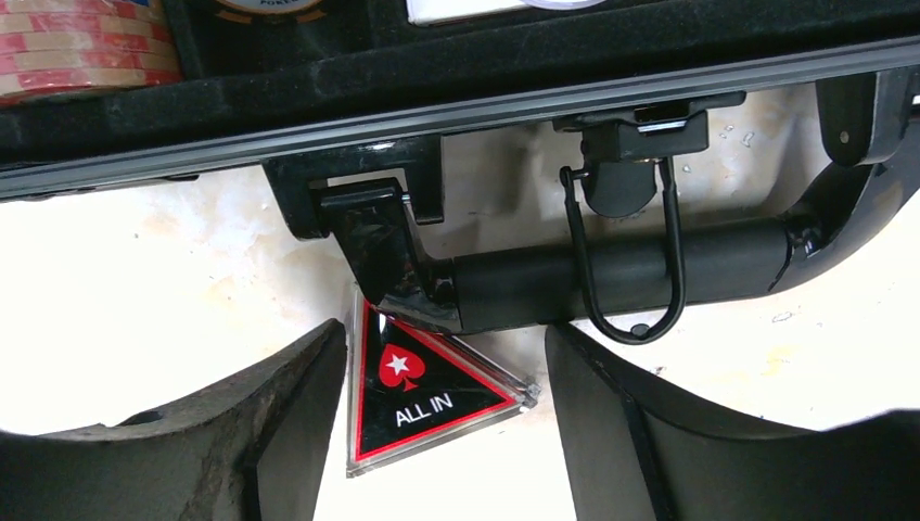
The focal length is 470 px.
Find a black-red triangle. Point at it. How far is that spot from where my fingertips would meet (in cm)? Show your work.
Where the fingertips would meet: pixel (447, 328), depth: about 14.9 cm
Black-red triangle: pixel (451, 396), depth: about 15.0 cm
Ahead = object depth - fingertip depth = 15.0 - 14.9 = 0.1 cm
Right of the fingertips: about 0.1 cm
Down from the fingertips: about 2.2 cm
Straight-line distance = sqrt(ahead^2 + right^2 + down^2) = sqrt(0.1^2 + 0.1^2 + 2.2^2) = 2.2 cm
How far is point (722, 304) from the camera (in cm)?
14.9
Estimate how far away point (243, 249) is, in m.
0.147
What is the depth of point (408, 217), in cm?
10.7
